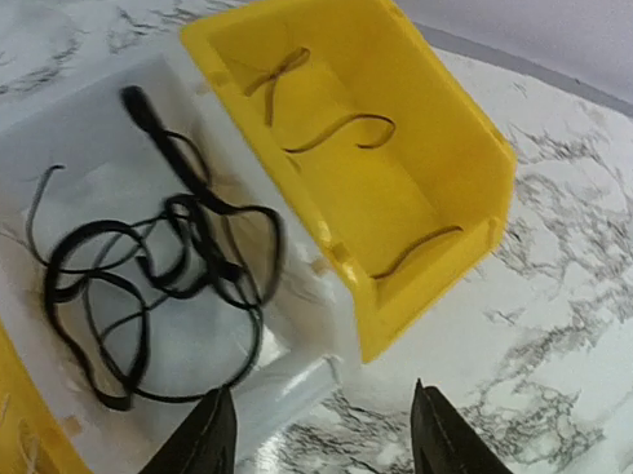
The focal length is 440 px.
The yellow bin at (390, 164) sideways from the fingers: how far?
The arm's lateral step to align the jaws with the yellow bin at (390, 164) is 4.5 cm to the right.
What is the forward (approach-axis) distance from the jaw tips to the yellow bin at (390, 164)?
The gripper's remaining advance to be level with the yellow bin at (390, 164) is 19.7 cm.
